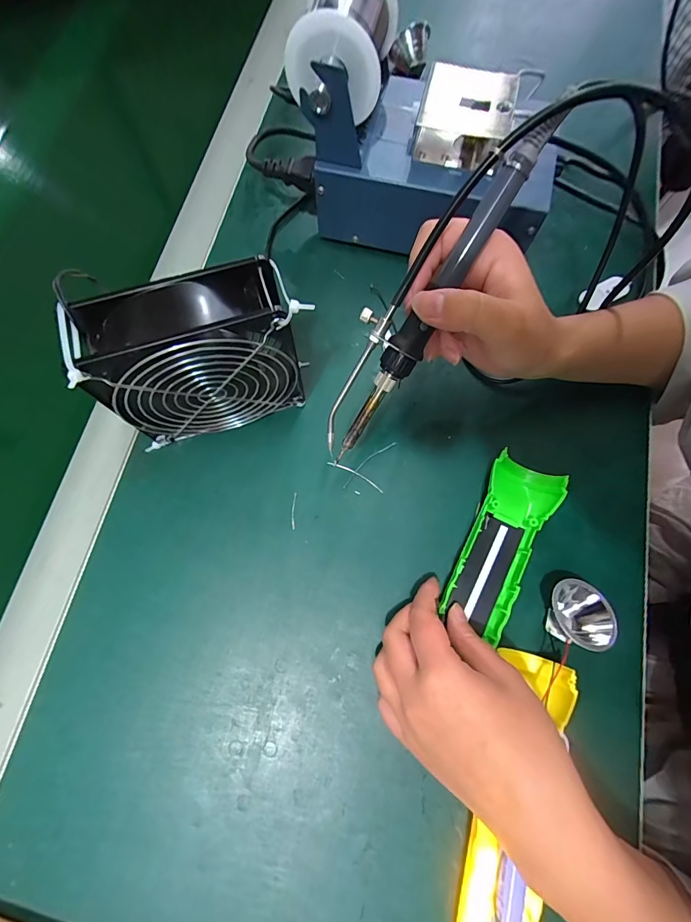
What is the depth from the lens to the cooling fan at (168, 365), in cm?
26.8
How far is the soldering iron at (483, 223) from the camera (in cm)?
21.7
